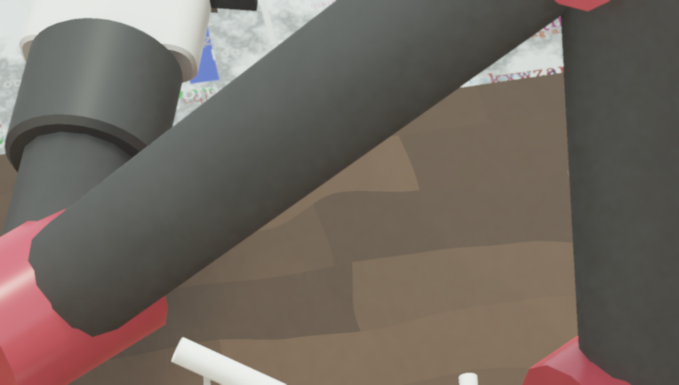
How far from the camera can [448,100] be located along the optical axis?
1.223 m

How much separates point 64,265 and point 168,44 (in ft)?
0.471

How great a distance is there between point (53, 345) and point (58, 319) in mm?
11

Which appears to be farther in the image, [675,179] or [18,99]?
[18,99]

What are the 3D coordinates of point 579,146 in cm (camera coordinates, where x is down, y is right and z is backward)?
(-1.7, 8.9, -84.9)

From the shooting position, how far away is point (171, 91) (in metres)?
1.034

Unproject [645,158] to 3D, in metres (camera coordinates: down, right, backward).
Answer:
(-0.012, 0.112, -0.837)

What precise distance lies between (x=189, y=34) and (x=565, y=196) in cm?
23.7

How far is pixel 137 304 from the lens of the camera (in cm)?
94.5

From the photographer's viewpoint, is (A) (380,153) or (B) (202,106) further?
(A) (380,153)

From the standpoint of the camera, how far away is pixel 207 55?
8.547 ft

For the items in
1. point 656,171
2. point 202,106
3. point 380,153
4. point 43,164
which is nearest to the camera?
point 656,171

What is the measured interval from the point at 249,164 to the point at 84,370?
151 millimetres

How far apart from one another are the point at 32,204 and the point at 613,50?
0.967 feet

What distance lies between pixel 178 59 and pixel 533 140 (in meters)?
0.237

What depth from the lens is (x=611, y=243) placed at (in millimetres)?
868

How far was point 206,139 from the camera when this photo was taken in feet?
2.907

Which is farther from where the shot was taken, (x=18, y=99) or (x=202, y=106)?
(x=18, y=99)

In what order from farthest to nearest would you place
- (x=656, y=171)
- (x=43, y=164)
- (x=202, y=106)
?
1. (x=43, y=164)
2. (x=202, y=106)
3. (x=656, y=171)

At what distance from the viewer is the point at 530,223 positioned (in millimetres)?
1164

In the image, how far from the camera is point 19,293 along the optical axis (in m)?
0.948

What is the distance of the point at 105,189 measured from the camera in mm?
931

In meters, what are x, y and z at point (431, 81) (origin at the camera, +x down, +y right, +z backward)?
(-0.040, 0.034, -0.834)
